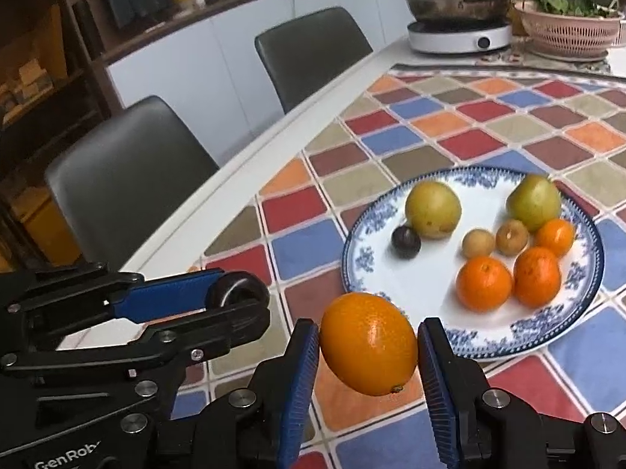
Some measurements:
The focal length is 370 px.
What's nearer the camera in this picture, the blue-and-white plate or the orange fruit seen at column 367, row 340?
[1] the orange fruit [2] the blue-and-white plate
Answer: 1
The orange fruit seen at column 367, row 340: how wide?
[1] 3.0 inches [2] 1.4 inches
Answer: 2
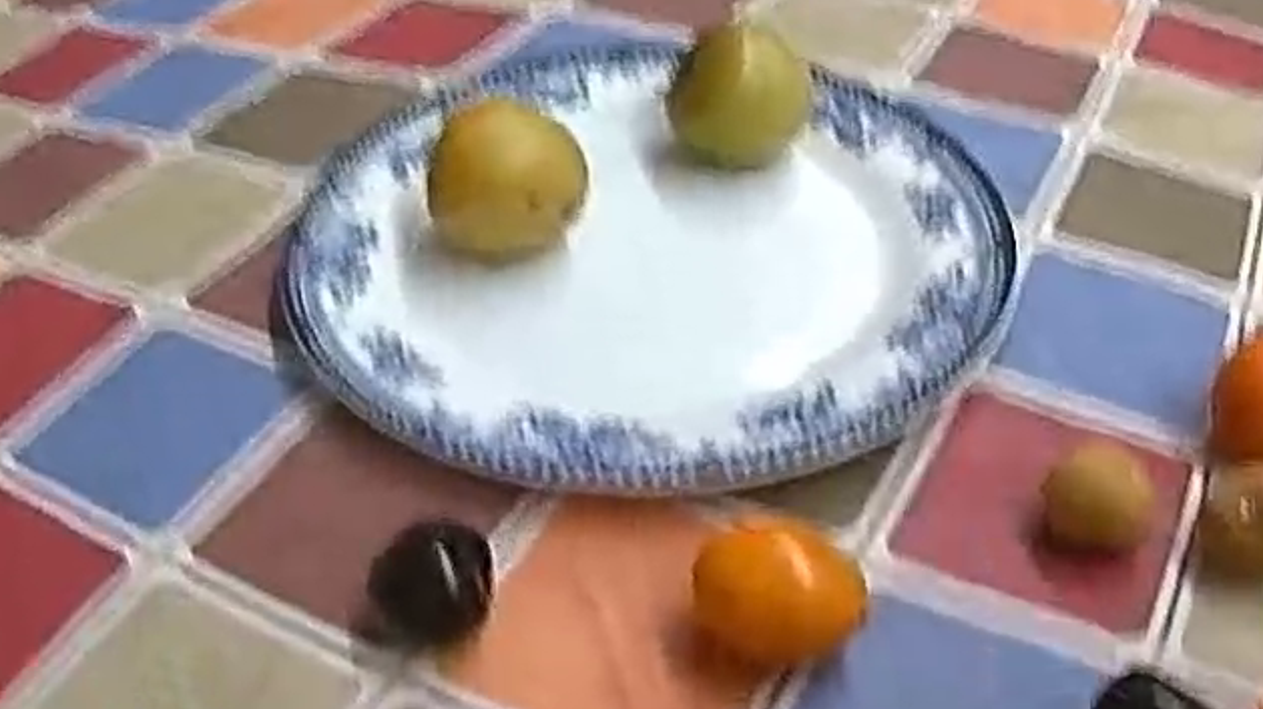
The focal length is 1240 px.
What's nearer the camera in this picture, the dark fruit seen at column 432, row 587 or the blue-and-white plate?
[1] the blue-and-white plate [2] the dark fruit
Answer: 2
The dark fruit seen at column 432, row 587: how wide?
[1] 2.1 inches [2] 1.1 inches
Answer: 2
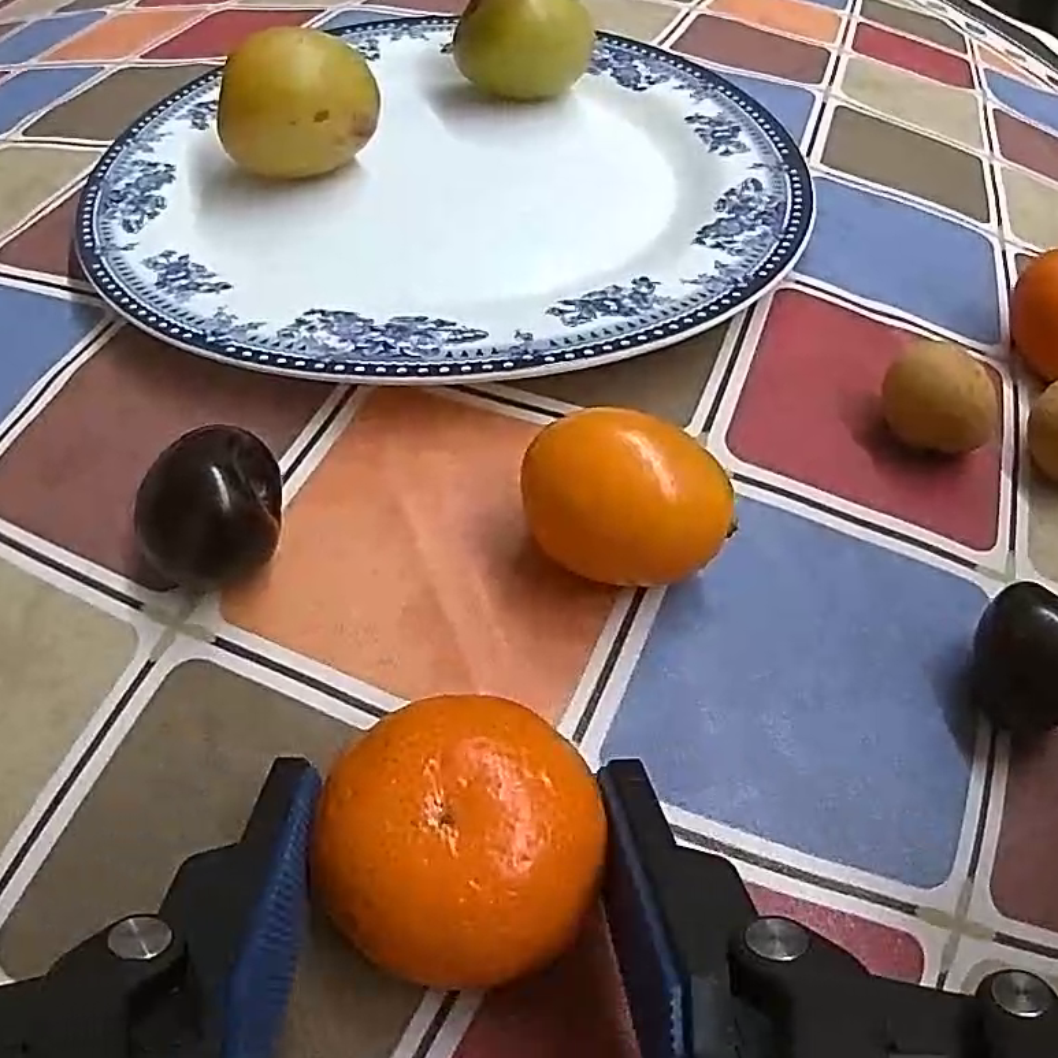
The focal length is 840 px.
What's nearer the camera in this picture, the small orange seen at column 461, row 827 or the blue-rimmed white plate?
[1] the blue-rimmed white plate [2] the small orange
Answer: 2
The small orange seen at column 461, row 827: how wide?
[1] 1.4 inches [2] 2.9 inches [3] 0.7 inches [4] 0.3 inches
Answer: 1
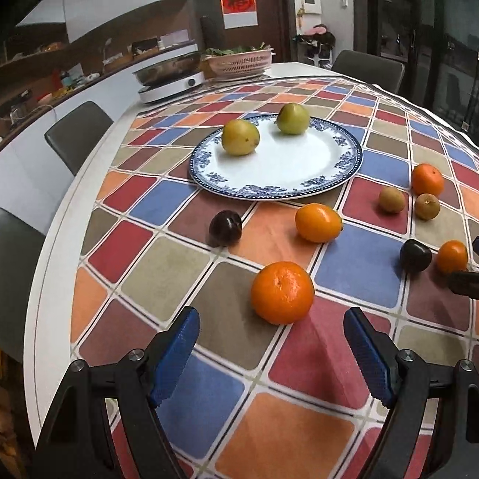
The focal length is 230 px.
What's nearer the camera in this picture, the blue-and-white plate or the small orange seen at column 283, row 290?
[1] the small orange [2] the blue-and-white plate
Answer: 1
